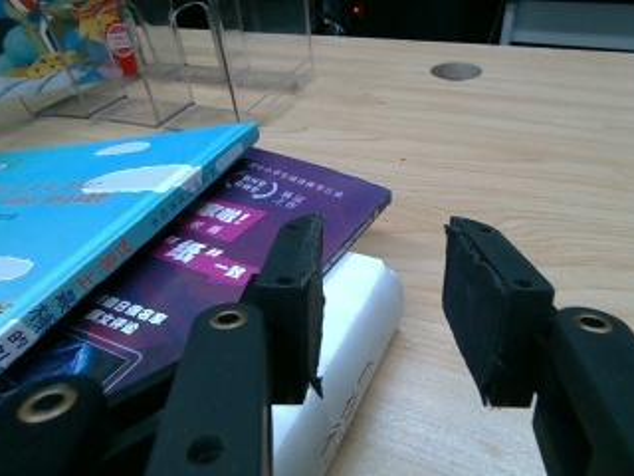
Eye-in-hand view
### In this picture, how far from the camera is the spot at column 349, row 443? (in mm) Digits only.
157

### In this picture, how far from the camera is the spot at column 260, row 167? (in mm) Digits only.
221

### In this picture, how far from the camera is the spot at column 369, row 108? (in mm) Digits only.
371

### In this picture, how far from the camera is the spot at column 373, row 294? (in mm) Digits only.
161

### In this picture, how far from the camera is the spot at column 131, row 415? (in mm) Digits only.
69

### In this picture, how far from the camera is the spot at column 474, row 346? (in mm) Digits only.
86

